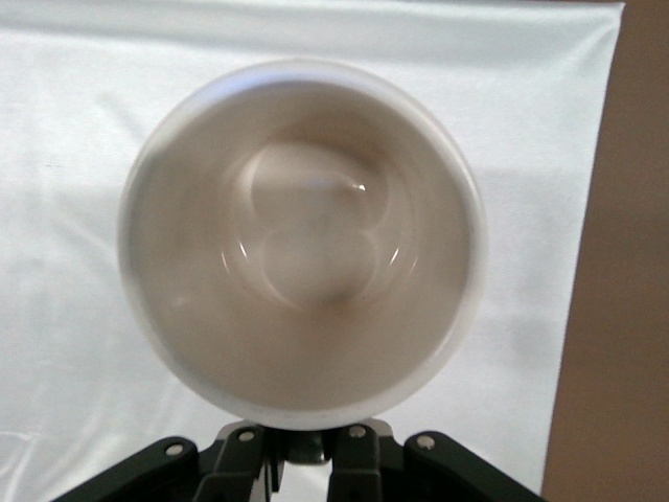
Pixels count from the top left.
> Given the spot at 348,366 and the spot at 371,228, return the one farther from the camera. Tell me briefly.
My answer is the spot at 371,228.
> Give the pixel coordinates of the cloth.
85,106
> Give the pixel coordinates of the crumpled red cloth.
This photo doesn't show any crumpled red cloth.
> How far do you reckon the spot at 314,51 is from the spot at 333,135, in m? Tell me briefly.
They're about 0.150 metres apart.
